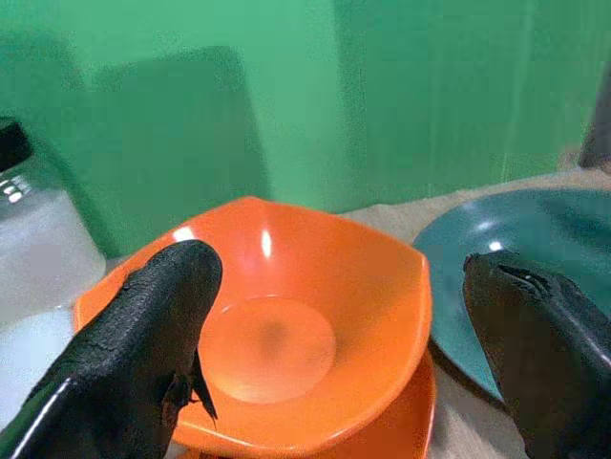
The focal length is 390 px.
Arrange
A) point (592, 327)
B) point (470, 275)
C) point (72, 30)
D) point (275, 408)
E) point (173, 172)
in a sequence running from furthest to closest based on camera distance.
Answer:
point (173, 172) → point (72, 30) → point (275, 408) → point (470, 275) → point (592, 327)

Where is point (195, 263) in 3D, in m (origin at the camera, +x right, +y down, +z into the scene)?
(-0.025, 0.008, 0.086)

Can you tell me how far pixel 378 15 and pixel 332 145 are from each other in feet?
0.373

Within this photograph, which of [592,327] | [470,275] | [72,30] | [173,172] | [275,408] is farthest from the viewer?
[173,172]

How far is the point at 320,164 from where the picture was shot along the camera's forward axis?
37.7 centimetres

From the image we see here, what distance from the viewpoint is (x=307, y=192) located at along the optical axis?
39.2cm

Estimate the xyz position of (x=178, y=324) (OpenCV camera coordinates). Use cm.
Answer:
(-2.5, 1.8, 7.5)

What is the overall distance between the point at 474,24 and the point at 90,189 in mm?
372

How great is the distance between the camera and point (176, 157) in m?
0.358

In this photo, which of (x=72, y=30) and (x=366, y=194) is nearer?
(x=72, y=30)

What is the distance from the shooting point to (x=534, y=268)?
7.9cm

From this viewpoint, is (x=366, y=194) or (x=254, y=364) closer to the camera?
(x=254, y=364)

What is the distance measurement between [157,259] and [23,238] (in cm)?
27.2

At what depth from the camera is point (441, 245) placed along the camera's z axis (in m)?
0.293

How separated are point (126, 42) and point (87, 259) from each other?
0.182m

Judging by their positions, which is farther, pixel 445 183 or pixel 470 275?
pixel 445 183

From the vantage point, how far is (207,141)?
35.3 centimetres

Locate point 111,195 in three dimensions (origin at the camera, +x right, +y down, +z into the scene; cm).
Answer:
(-18.9, -3.2, 37.1)

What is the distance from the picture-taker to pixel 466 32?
324 mm

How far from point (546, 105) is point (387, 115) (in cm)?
15.6

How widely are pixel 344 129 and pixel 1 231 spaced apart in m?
0.283

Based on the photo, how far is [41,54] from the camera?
11.89 inches

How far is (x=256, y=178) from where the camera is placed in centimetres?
37.8
